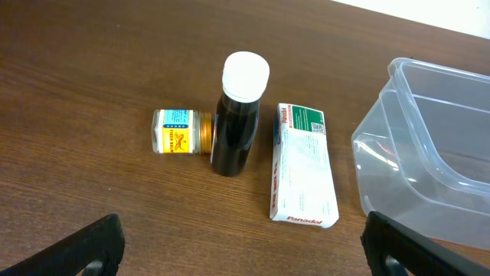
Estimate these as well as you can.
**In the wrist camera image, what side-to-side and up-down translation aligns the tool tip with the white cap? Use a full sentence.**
In the plane perpendicular to the gripper's axis, the tool must move to align with the white cap by 0.1cm right and 4.0cm up.

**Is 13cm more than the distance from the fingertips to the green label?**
no

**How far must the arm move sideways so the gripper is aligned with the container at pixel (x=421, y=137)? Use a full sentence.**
The left-right offset of the container at pixel (x=421, y=137) with respect to the end effector is 12.5cm right.

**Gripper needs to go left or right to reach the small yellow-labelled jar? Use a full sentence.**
Compared with the jaws, the small yellow-labelled jar is off to the left.

